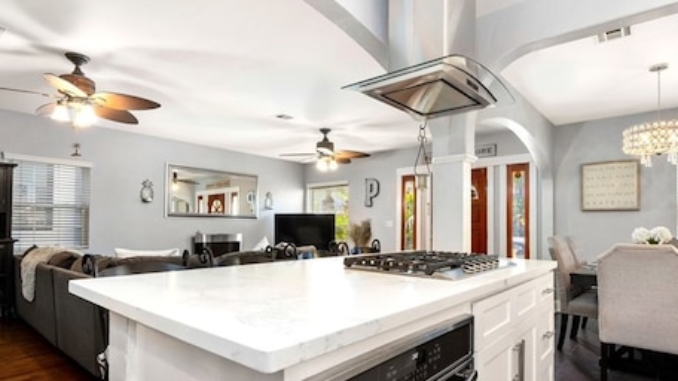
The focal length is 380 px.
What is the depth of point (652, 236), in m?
3.123
